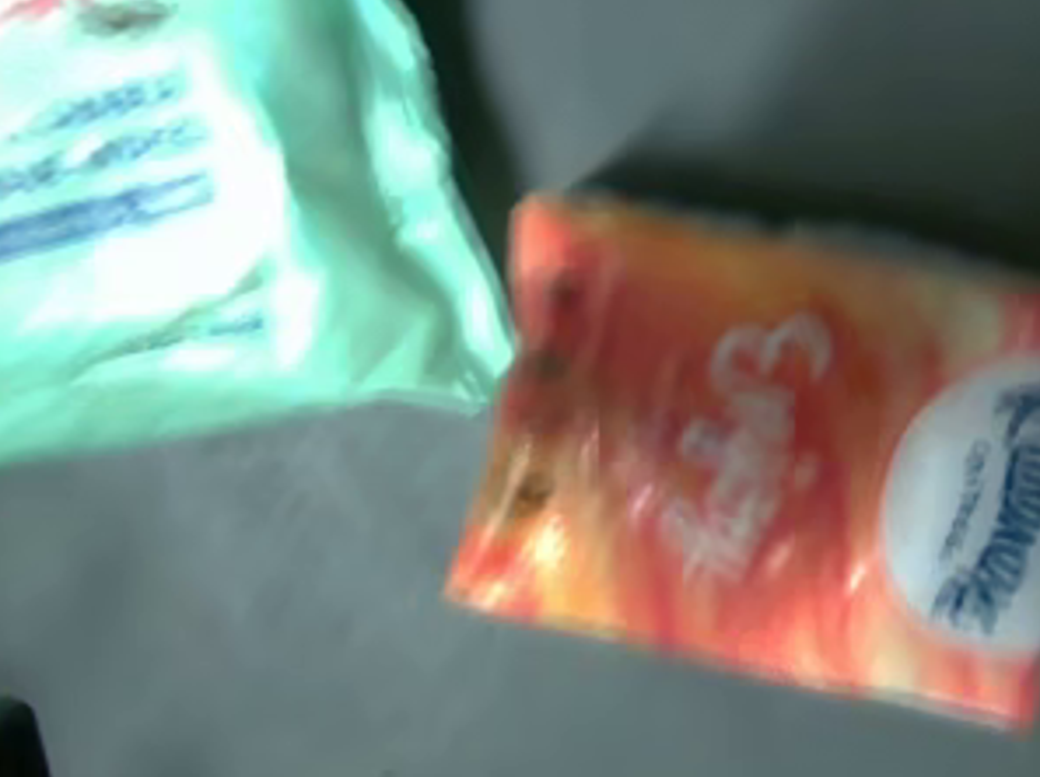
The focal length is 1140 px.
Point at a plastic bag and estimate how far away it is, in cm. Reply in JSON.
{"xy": [786, 491], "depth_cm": 13.8}
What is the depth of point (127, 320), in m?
0.152
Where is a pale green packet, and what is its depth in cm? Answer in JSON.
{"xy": [5, 176], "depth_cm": 15.0}
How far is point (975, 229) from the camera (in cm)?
14.6
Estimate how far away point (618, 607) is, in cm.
14.2
